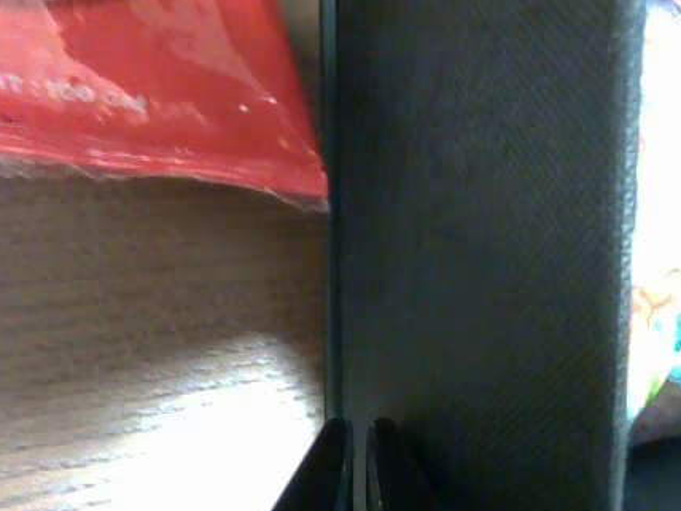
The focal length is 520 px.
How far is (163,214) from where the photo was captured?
110 millimetres

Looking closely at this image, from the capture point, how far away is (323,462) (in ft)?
0.244

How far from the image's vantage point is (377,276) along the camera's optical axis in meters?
0.096

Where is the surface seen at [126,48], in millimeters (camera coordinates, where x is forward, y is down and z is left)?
(90, -36, 37)

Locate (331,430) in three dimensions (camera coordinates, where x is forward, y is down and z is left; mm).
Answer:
(86, 29, 1)

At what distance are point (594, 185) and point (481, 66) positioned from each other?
2.3 cm

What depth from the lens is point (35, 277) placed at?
10.3 centimetres

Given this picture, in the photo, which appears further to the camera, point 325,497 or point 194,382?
point 194,382

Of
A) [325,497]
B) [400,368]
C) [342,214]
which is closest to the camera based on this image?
[325,497]

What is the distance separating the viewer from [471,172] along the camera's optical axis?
6.7 centimetres

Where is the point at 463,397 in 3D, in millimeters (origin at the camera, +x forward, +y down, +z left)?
(70, 19, -17)

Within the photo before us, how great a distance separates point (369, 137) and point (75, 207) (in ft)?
0.197

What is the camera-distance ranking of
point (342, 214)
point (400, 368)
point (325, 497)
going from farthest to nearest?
point (342, 214) > point (400, 368) > point (325, 497)

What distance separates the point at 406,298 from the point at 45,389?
76mm

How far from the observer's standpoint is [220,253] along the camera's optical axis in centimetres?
11.4

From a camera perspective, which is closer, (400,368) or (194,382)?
(400,368)

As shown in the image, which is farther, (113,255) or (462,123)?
(113,255)

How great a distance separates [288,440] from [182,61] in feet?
0.284

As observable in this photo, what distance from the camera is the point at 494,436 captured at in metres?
0.064

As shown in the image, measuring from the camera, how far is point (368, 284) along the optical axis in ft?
0.331

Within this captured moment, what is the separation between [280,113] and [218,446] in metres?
0.075

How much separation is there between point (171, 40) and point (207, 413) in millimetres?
78

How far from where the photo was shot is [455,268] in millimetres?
71
